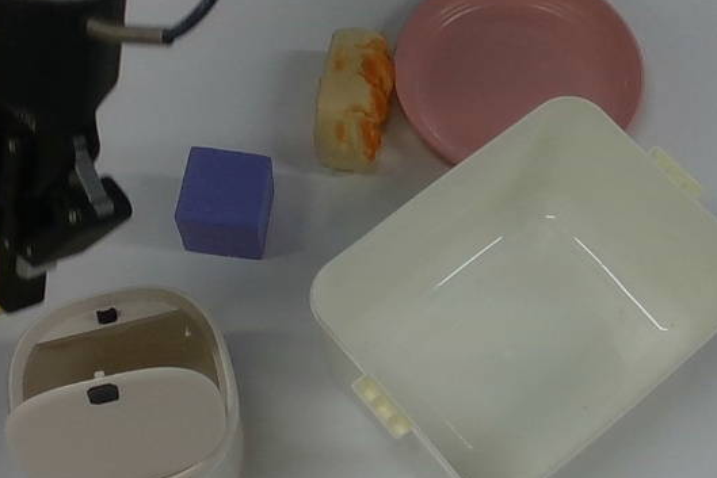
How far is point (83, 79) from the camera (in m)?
0.510
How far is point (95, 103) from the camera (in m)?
0.524
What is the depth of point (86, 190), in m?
0.525
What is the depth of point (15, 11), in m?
0.485
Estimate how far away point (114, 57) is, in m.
0.523
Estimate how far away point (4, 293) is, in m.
0.587
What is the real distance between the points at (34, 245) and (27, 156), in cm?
4.3
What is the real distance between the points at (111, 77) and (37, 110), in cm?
3.8
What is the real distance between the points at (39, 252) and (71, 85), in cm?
8.6
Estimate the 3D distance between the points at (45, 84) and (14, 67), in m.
0.014
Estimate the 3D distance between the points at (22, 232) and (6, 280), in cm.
3.5
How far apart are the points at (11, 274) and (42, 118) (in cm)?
9.8
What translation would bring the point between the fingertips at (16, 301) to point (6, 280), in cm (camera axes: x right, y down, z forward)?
0.1, -1.1, -2.2
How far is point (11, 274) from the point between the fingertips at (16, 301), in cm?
2.7
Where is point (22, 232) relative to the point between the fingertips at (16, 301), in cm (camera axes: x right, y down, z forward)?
1.5, -3.5, -4.3
